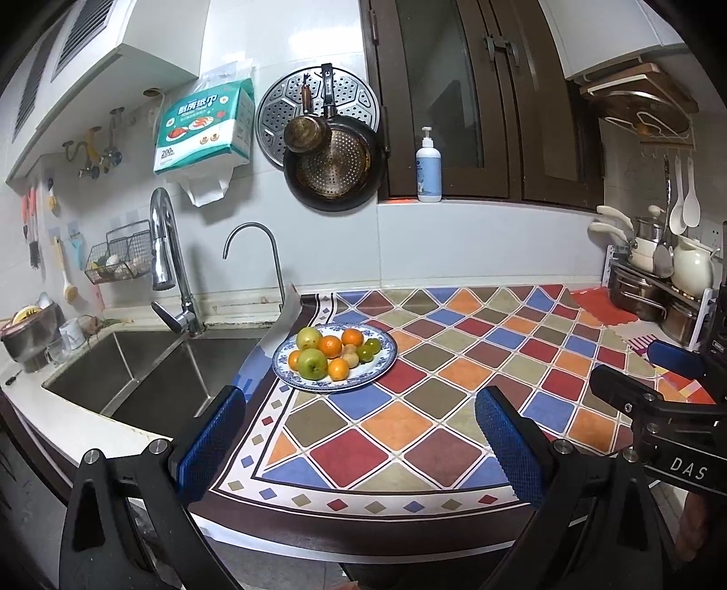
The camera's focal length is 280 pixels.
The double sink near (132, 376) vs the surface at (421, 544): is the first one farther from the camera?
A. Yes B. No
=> A
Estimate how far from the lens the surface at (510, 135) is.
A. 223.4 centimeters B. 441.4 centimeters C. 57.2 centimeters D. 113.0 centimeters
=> C
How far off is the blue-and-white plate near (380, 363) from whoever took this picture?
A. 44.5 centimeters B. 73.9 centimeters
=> A
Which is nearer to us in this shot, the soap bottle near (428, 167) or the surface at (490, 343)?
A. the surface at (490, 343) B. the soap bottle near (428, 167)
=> A
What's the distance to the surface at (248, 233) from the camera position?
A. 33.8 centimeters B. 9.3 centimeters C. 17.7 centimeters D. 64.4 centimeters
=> D
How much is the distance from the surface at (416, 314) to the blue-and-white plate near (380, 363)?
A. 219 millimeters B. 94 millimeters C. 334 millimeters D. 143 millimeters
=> A
